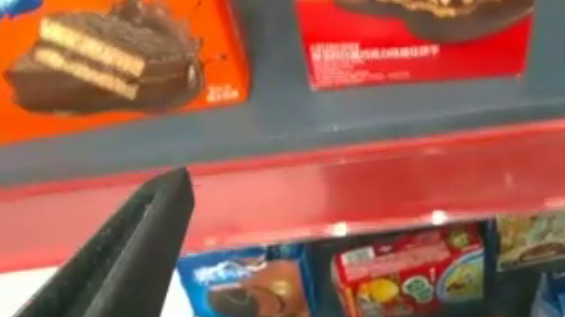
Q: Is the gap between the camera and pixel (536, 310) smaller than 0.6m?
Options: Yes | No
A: Yes
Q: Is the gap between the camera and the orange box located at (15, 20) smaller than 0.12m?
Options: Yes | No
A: No
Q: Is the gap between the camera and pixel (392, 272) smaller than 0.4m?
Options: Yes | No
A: No
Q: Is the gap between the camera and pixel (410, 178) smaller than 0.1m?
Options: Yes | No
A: No
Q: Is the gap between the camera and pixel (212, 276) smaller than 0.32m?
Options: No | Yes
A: No
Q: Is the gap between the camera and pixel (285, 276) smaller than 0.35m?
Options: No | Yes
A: No
